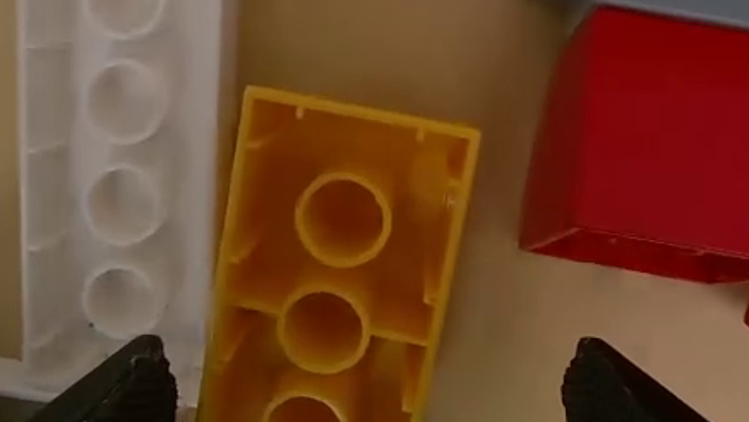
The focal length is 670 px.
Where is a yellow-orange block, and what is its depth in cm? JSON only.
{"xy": [345, 211], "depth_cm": 10.0}
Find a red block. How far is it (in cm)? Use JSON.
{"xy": [688, 155], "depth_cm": 8.3}
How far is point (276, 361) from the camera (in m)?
0.10
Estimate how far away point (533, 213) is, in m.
0.10
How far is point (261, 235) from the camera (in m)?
0.10
